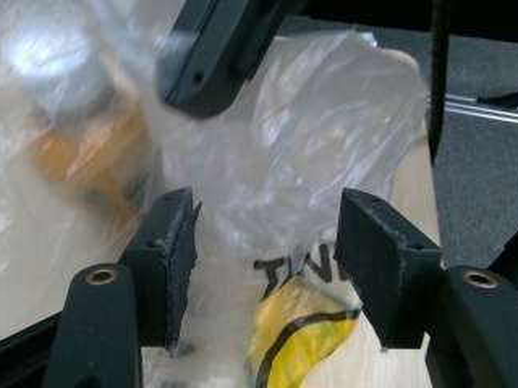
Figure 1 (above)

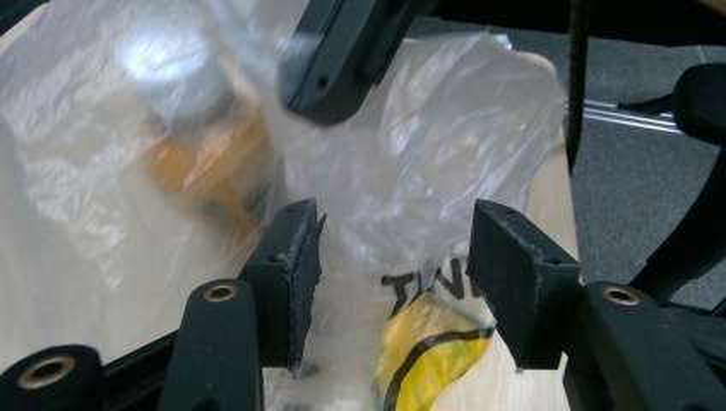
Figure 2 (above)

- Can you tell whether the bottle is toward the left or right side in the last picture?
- left
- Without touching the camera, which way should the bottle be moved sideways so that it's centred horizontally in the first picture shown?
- right
